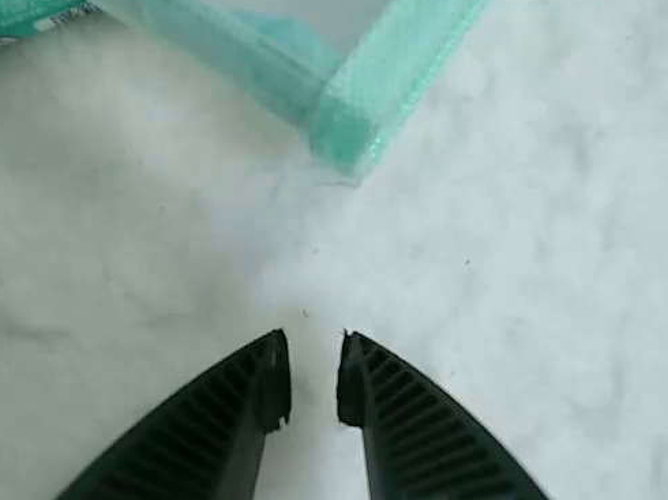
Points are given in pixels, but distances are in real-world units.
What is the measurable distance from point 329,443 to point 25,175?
0.107m

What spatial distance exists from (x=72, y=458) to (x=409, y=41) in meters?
0.132

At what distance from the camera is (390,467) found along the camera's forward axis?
0.309ft

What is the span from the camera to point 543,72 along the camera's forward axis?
18.0 centimetres

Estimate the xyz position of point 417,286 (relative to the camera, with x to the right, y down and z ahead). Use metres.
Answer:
(0.023, 0.010, 0.167)

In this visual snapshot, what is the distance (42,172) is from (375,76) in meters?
0.091

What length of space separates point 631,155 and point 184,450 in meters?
0.148

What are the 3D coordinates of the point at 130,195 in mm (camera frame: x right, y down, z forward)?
(-54, -14, 164)

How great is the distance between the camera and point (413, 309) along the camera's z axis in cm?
16.6

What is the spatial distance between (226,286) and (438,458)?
0.085 meters

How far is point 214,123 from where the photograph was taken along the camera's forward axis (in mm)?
169

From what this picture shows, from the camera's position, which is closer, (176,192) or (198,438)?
(198,438)

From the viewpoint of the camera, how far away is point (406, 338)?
164 millimetres

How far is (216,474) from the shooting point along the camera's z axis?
93 mm

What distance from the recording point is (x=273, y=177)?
16.8cm

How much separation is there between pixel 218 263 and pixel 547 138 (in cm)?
9.9

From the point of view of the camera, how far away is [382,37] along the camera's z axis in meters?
0.152

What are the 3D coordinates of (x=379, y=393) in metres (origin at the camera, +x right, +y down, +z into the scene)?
(0.009, 0.028, 0.117)

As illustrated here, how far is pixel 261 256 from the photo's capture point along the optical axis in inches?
6.48

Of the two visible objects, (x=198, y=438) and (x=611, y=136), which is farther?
(x=611, y=136)

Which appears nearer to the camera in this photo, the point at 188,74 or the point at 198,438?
the point at 198,438
